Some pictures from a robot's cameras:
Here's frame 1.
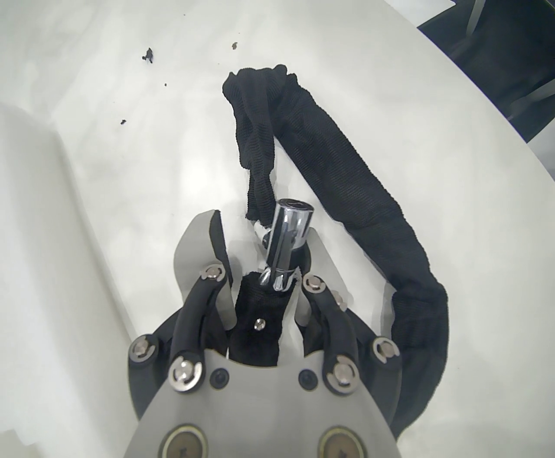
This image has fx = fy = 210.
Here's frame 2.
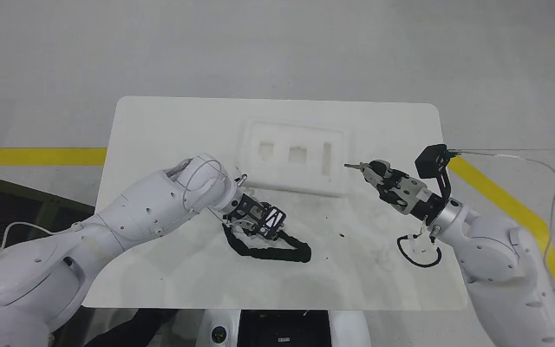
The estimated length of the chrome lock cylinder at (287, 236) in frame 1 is 0.047 metres.
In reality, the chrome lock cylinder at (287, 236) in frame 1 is 0.016 metres wide.
